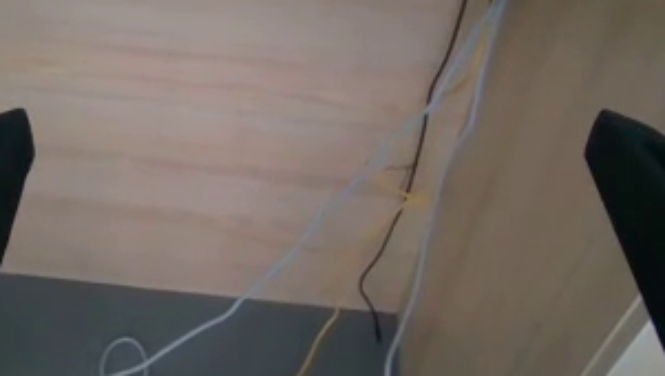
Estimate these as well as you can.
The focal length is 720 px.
Input: As seen in the photo, which lies farther from the camera: point <29, 80> or point <584, 213>? Tell me briefly.
Output: Of the two, point <29, 80> and point <584, 213>, the farther is point <29, 80>.
Input: Give an estimate of the distance between point <29, 80> and point <480, 124>. Tell me briefly.
Output: The distance from point <29, 80> to point <480, 124> is 614 mm.
Input: How far does point <540, 91> lie from the point of view of this shot? Tell me briefly.
Output: From where the picture was taken, point <540, 91> is about 769 mm away.
